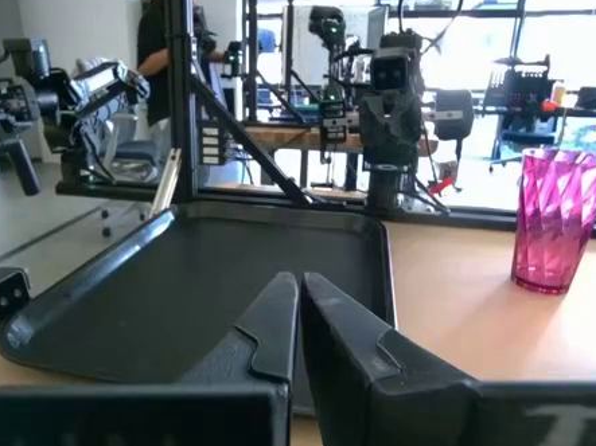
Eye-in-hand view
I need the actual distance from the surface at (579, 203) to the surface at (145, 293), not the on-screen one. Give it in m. 0.494
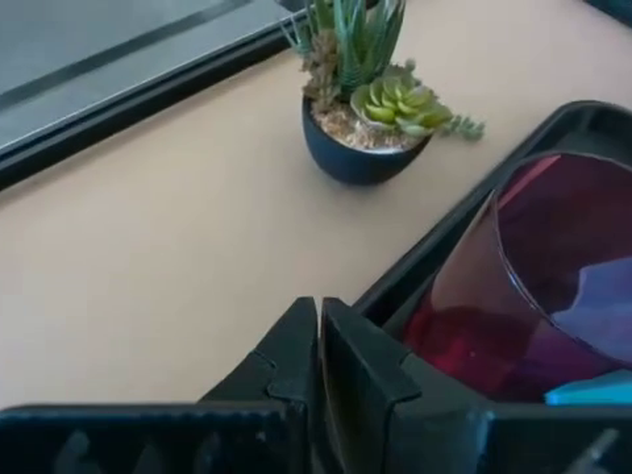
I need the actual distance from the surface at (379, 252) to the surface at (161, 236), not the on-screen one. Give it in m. 0.173
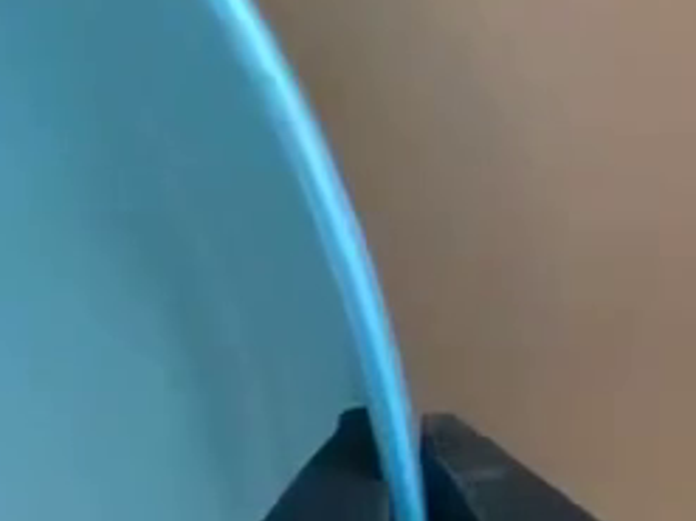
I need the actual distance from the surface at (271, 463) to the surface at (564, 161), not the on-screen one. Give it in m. 0.060
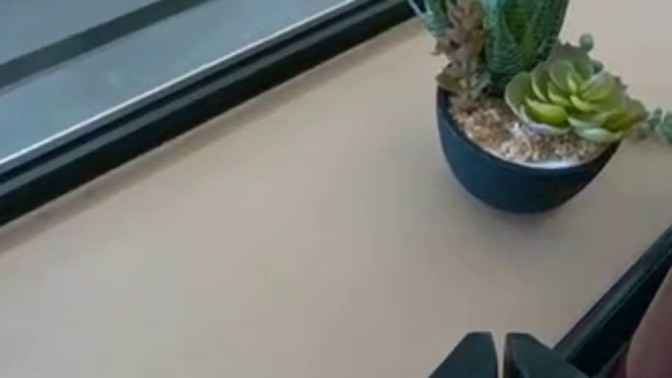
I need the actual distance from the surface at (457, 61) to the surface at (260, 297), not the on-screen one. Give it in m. 0.163
